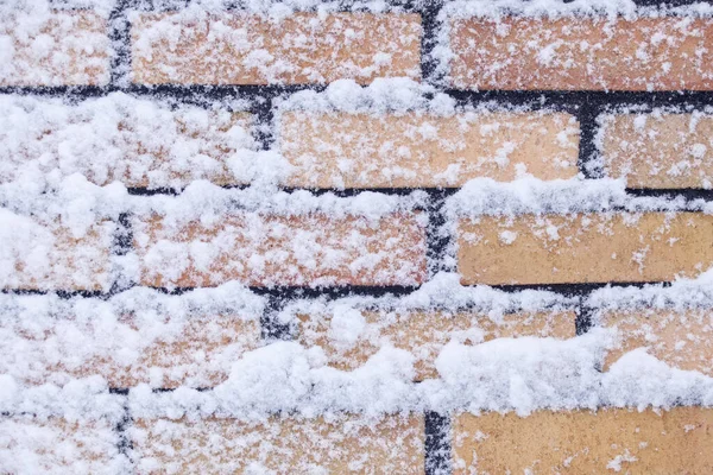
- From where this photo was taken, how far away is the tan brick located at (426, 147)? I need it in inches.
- 28.5 inches
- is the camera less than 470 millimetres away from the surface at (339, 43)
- no
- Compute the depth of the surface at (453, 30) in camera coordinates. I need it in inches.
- 28.4 inches
